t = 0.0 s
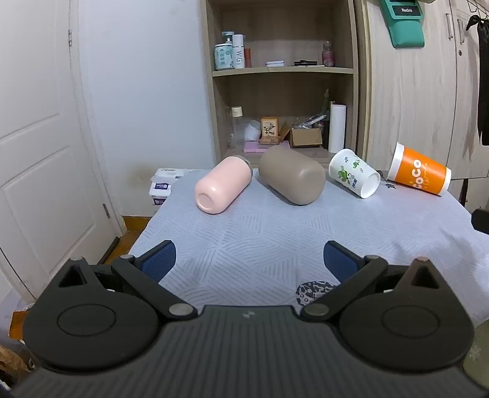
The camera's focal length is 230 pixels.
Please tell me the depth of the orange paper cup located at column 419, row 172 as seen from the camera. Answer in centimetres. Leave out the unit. 35.0
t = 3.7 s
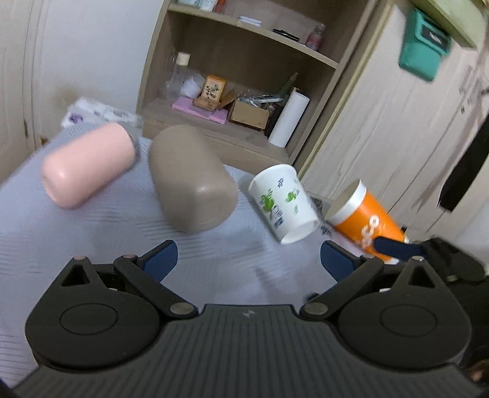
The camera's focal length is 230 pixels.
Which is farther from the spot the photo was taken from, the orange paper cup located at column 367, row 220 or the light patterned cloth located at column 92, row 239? orange paper cup
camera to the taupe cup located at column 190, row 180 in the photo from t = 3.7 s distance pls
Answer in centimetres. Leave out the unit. 19.8
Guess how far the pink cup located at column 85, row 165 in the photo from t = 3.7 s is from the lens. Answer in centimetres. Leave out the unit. 18.1
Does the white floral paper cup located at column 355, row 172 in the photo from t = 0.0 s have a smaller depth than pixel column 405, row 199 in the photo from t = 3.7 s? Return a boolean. true
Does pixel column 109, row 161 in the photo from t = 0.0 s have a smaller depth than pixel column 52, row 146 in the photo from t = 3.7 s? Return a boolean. false
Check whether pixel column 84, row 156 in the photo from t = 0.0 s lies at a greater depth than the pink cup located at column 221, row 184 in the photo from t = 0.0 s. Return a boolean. true
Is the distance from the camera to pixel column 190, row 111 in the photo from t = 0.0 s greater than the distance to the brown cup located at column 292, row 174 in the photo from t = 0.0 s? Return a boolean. true
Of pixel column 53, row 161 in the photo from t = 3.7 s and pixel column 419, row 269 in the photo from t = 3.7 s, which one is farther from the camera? pixel column 53, row 161 in the photo from t = 3.7 s
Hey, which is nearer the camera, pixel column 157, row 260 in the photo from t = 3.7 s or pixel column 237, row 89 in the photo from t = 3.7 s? pixel column 157, row 260 in the photo from t = 3.7 s
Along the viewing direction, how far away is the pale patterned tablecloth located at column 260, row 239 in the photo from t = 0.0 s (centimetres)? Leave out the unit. 30.9
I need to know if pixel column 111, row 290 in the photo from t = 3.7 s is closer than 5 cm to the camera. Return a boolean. false
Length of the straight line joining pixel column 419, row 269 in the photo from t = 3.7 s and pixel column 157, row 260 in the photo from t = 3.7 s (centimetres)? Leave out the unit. 12.9
